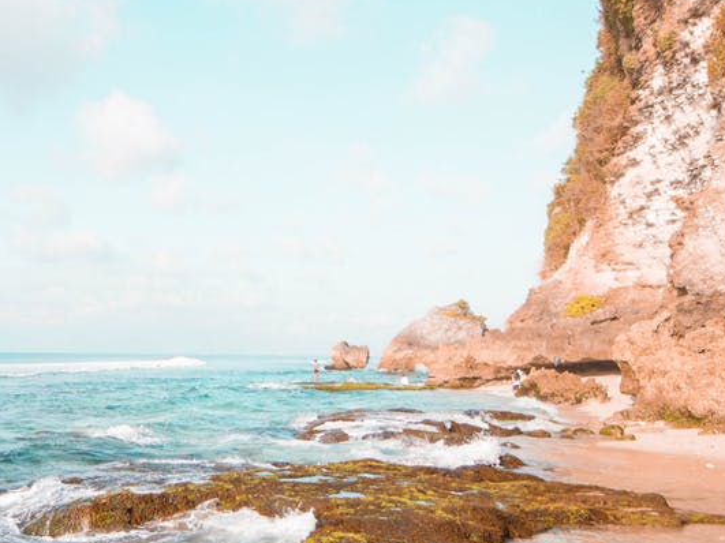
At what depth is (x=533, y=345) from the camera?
4165cm

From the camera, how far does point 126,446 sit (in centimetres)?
1899

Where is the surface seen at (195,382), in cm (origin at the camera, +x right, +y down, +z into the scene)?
(-1354, 897, 5453)

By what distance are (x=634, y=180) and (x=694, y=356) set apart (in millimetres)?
17453

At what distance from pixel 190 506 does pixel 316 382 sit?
124 ft

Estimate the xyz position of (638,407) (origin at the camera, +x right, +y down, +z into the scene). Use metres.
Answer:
(7.99, 4.24, 24.16)

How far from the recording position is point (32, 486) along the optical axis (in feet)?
41.4

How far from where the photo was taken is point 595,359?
123 ft

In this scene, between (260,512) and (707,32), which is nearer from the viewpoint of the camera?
(260,512)

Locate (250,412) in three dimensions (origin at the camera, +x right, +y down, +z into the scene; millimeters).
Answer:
(-5077, 6261, 30448)

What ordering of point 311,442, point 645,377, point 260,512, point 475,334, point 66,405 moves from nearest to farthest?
1. point 260,512
2. point 311,442
3. point 645,377
4. point 66,405
5. point 475,334

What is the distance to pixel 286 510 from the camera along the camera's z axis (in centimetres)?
1076

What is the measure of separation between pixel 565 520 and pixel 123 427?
1569cm

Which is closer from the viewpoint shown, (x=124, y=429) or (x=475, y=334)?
(x=124, y=429)

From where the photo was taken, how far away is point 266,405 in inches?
1345

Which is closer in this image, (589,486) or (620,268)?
(589,486)

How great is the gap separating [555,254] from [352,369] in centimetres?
2920

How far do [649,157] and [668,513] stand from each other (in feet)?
92.4

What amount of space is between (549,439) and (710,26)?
1992cm

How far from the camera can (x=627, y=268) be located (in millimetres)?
39063

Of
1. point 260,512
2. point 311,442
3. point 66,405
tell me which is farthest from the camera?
point 66,405

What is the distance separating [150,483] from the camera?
42.8 ft

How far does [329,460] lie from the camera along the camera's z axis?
56.8 ft
